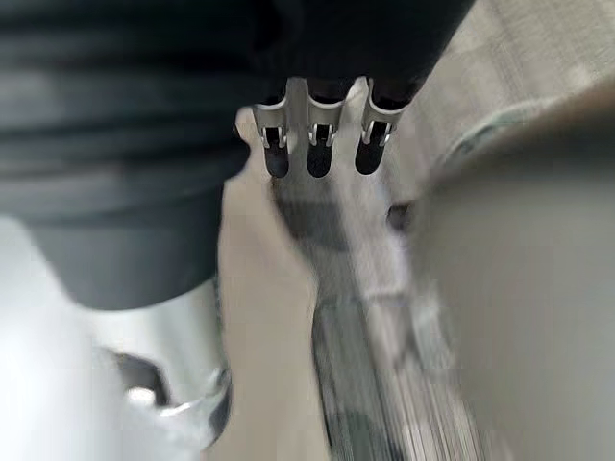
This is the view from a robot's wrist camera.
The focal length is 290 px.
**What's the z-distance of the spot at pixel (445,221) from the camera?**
11.4 cm

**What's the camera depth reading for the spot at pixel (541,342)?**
8.4 cm

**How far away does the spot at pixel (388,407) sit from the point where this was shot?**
56.7 cm

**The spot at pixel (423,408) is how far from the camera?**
55.0 cm

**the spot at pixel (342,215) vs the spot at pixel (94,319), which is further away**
the spot at pixel (342,215)

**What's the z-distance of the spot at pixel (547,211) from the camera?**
8.2 cm

